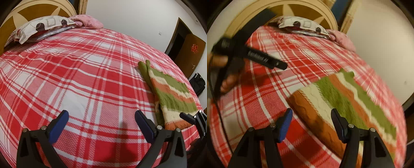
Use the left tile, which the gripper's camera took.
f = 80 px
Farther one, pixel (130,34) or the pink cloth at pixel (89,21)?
Pixel (130,34).
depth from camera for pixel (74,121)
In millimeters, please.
About 107 mm.
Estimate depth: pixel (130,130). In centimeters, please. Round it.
About 11 cm.
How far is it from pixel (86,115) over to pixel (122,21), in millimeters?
About 2109 mm.
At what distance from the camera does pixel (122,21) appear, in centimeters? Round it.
About 135 cm.
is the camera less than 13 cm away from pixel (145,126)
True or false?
True.
